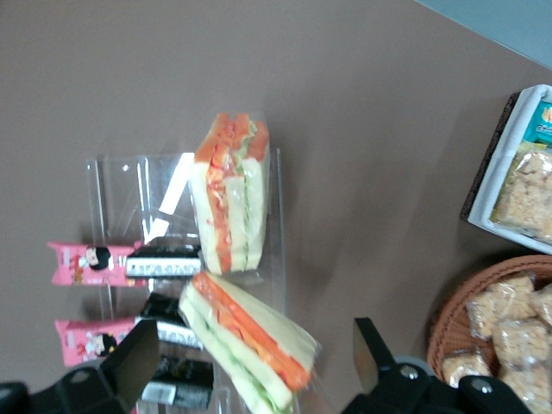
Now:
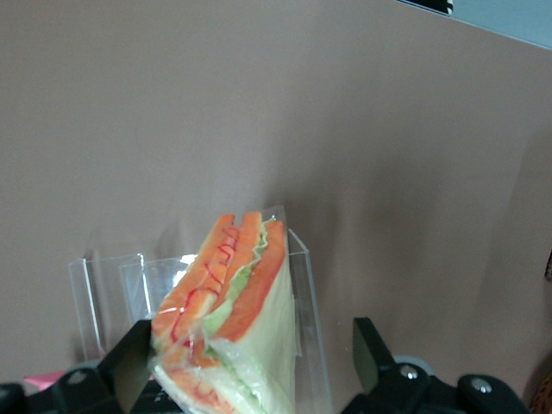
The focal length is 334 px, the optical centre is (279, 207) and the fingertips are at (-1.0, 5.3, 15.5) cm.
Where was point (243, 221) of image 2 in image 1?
[236, 118]
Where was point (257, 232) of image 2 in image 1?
[248, 124]
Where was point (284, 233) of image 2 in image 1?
[266, 129]
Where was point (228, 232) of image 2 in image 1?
[228, 122]
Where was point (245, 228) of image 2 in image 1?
[239, 121]
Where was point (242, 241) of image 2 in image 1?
[238, 127]
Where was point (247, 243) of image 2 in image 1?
[242, 128]
